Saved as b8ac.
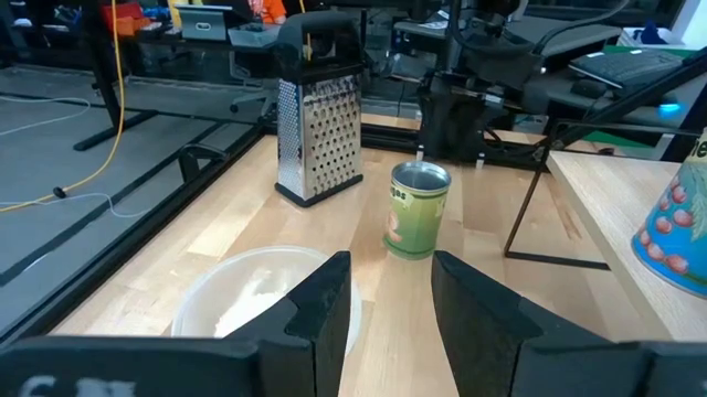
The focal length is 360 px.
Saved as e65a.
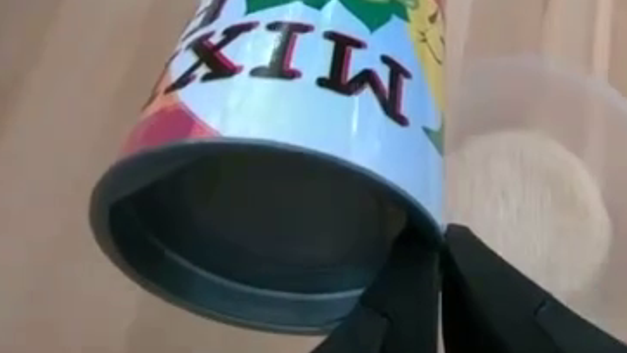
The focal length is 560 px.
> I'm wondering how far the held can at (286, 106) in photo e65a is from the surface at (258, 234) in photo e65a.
4.5 cm
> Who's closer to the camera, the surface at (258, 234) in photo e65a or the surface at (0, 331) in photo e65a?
The surface at (258, 234) in photo e65a
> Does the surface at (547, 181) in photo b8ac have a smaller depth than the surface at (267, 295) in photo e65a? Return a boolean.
False
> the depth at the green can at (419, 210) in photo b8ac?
39.3 cm
